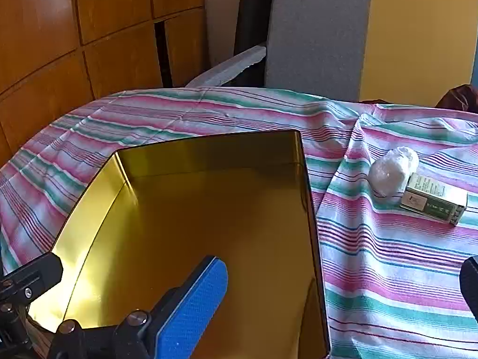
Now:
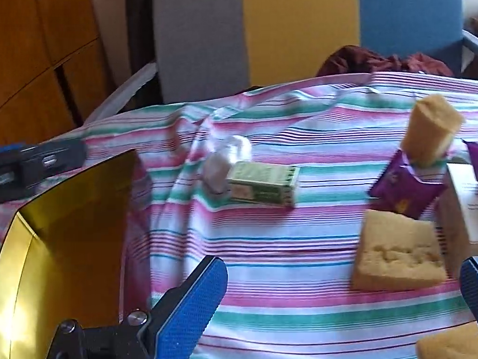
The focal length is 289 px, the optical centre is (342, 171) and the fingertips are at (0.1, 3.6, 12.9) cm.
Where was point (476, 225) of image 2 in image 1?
out of view
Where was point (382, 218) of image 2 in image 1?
out of view
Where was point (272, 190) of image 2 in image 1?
[445, 206]
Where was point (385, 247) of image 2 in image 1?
out of view
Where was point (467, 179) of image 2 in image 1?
out of view
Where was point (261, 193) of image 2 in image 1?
[433, 206]
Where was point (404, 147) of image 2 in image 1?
out of view
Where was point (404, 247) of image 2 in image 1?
out of view
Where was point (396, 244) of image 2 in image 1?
out of view
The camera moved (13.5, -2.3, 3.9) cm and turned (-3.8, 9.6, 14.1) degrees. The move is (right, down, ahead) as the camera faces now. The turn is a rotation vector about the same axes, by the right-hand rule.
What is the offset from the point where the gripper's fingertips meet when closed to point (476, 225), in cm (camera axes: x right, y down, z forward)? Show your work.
In image 1: out of view, so can't triangulate
Estimated depth ≈ 20.7 cm
Right of the camera ≈ 10.6 cm
Down from the camera ≈ 4.2 cm
From the fingertips = (right, down, depth) - fingertips = (10.6, 4.2, 20.7) - (0.1, 3.6, 12.9) = (10.5, 0.6, 7.8) cm
Between the fingers? no
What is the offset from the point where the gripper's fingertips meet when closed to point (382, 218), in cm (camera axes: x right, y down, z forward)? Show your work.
In image 1: out of view, so can't triangulate
Estimated depth ≈ 23.5 cm
Right of the camera ≈ 3.4 cm
Down from the camera ≈ 3.9 cm
From the fingertips = (right, down, depth) - fingertips = (3.4, 3.9, 23.5) - (0.1, 3.6, 12.9) = (3.3, 0.3, 10.6) cm
Between the fingers? no
